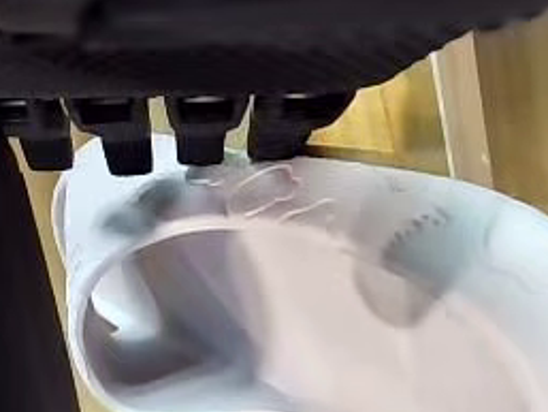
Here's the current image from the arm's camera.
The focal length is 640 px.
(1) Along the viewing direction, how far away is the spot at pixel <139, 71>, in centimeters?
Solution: The depth is 6.6 cm.
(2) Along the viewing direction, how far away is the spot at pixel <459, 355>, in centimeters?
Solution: The depth is 13.2 cm.
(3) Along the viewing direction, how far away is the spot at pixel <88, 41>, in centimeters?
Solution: The depth is 5.7 cm.
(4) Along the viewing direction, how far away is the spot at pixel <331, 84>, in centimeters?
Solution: The depth is 7.6 cm.
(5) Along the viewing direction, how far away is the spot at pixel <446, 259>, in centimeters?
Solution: The depth is 12.3 cm.
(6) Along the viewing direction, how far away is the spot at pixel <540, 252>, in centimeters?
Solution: The depth is 12.4 cm.
